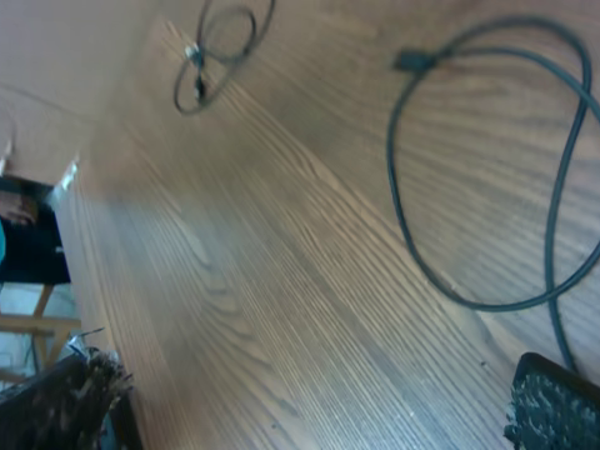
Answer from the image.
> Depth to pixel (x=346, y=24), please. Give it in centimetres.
Roughly 38.5 centimetres.
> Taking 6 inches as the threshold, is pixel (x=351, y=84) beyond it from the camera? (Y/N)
Y.
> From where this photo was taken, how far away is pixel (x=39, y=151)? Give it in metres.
Roughly 0.731 metres.
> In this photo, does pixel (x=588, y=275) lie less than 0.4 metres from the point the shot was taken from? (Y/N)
Y.
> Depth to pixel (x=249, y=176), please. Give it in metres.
Roughly 0.431 metres.
